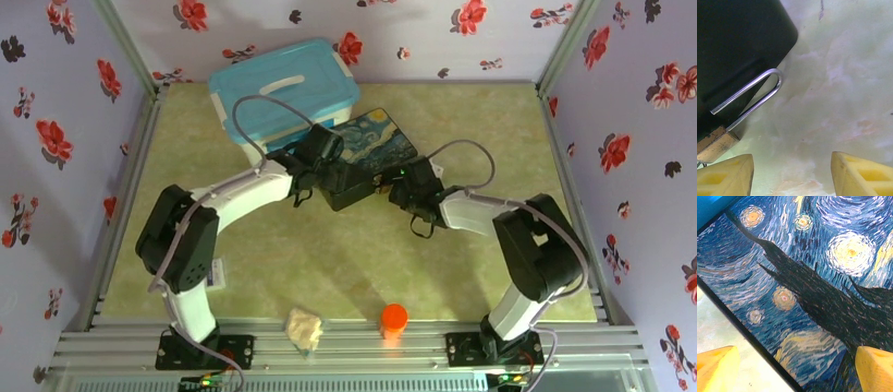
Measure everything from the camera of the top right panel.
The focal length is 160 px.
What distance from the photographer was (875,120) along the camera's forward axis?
0.331 feet

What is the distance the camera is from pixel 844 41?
0.364 ft

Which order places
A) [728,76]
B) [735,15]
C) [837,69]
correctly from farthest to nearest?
[837,69] > [728,76] > [735,15]

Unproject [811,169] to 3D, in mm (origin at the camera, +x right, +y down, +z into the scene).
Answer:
(12, 49, 110)

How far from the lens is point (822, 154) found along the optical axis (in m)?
0.11

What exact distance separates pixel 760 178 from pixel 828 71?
96mm

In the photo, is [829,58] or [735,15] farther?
[829,58]

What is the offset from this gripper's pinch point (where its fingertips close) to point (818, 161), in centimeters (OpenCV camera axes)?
(1.8, 0.7, 1.6)

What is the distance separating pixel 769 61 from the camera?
0.11 meters

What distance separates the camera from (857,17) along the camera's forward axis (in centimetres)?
11.0

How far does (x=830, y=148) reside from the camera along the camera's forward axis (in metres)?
0.11

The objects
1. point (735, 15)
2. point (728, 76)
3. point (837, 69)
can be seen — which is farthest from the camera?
point (837, 69)

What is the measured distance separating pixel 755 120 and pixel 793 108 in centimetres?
3.3

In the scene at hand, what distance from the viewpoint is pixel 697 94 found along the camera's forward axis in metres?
0.08

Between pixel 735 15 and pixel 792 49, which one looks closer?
pixel 735 15

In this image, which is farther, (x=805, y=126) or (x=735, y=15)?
(x=805, y=126)

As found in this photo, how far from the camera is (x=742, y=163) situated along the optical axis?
76mm

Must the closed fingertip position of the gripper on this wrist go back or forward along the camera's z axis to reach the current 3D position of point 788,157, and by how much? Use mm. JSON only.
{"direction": "forward", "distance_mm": 23}

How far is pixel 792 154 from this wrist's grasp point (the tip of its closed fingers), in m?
0.02

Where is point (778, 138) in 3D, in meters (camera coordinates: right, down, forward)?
(-0.013, 0.031, 0.120)

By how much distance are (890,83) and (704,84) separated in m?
0.11

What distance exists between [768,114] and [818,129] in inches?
1.57

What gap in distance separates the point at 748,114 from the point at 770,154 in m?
0.04

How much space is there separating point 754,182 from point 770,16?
0.388 feet

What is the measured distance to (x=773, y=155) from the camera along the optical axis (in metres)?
0.12

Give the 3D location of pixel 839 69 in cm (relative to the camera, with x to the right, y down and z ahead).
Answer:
(3.1, -2.0, 11.0)

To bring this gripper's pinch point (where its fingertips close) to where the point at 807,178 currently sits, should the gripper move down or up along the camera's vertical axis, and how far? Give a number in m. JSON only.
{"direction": "down", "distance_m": 0.019}
